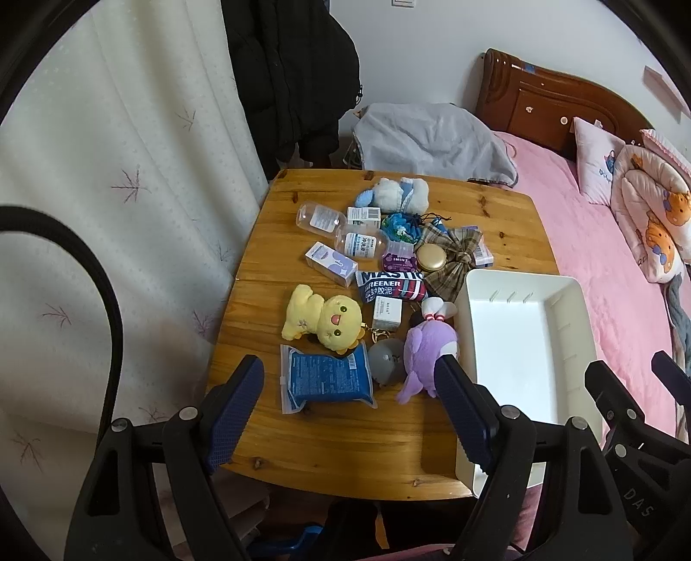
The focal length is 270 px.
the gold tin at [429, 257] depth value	42.4 centimetres.
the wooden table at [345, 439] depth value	31.5 centimetres.
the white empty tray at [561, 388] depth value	31.2 centimetres.
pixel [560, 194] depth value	68.2 centimetres.
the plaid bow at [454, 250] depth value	42.4 centimetres.
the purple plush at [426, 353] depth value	29.3 centimetres.
